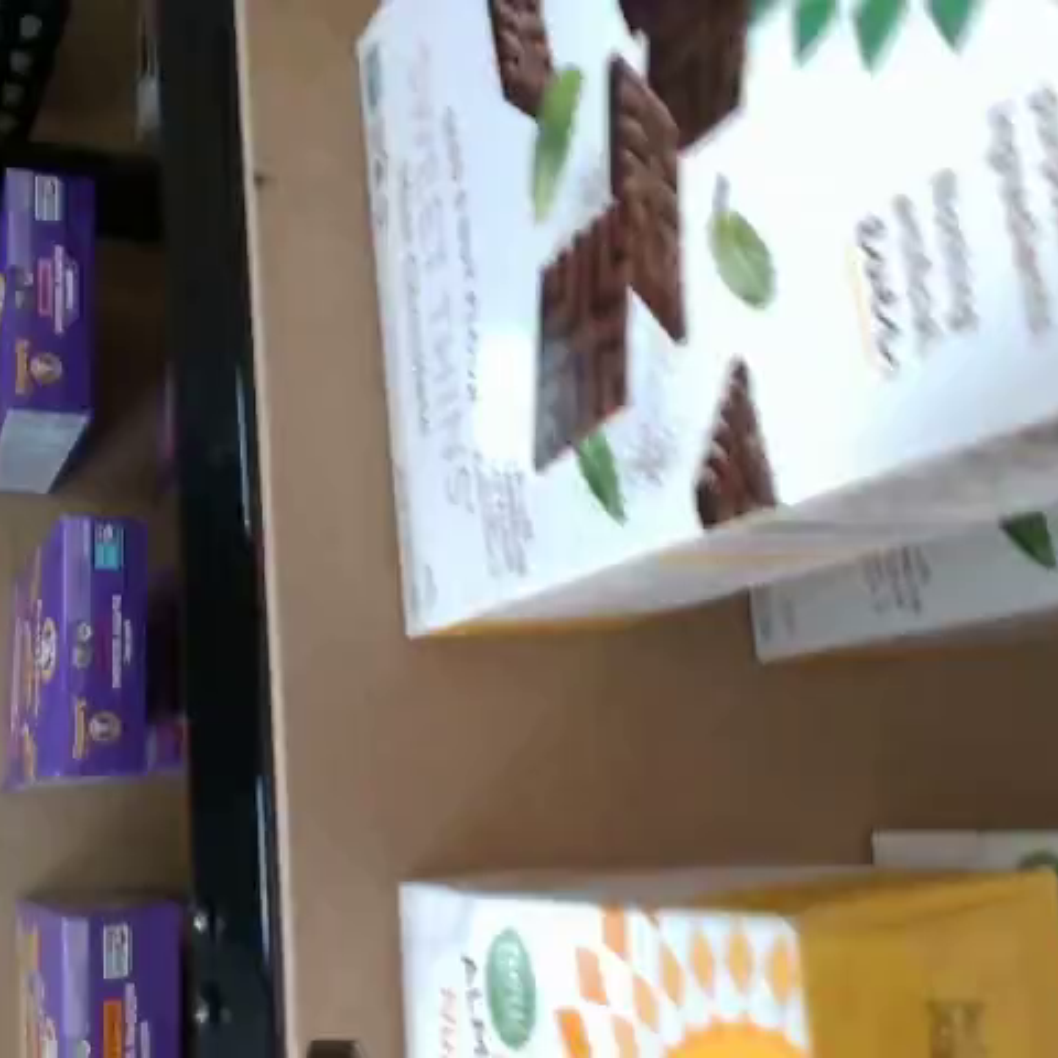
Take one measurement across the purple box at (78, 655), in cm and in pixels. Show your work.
Actual size ~ 14.0 cm
Edges: (75, 776), (83, 514)
Size in the image = sqrt((83 - 75)**2 + (776 - 514)**2) = 262 px
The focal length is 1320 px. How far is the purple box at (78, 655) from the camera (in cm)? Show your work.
Depth = focal length * actual size / size in the image = 1320 * 14.0 / 262 = 70.5 cm
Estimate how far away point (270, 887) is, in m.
0.280
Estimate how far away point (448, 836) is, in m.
0.289
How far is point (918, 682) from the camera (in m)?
0.354
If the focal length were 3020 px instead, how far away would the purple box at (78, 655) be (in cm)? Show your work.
Depth = focal length * actual size / size in the image = 3020 * 14.0 / 262 = 161.4 cm
